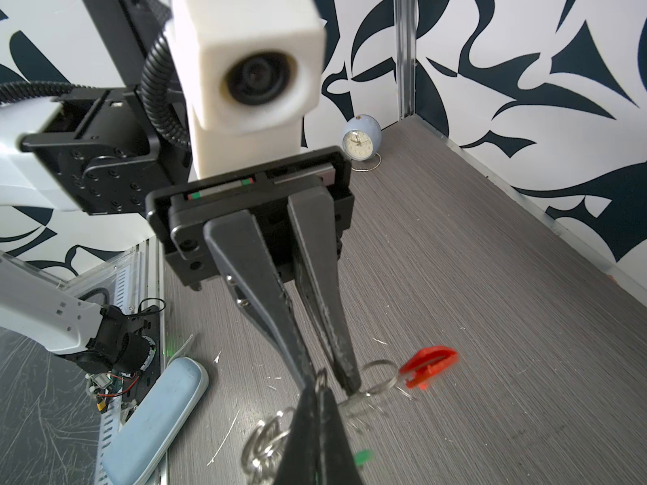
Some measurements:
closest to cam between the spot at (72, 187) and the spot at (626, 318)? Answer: the spot at (72, 187)
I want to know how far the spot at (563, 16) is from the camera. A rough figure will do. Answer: ~35 centimeters
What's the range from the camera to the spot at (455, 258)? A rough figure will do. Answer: ~47 centimeters
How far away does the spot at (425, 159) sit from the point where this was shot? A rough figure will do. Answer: ~61 centimeters
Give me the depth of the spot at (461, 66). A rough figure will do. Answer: ~53 centimeters
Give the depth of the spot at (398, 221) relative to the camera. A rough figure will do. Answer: ~54 centimeters
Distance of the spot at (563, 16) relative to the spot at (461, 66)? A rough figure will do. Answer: ~19 centimeters
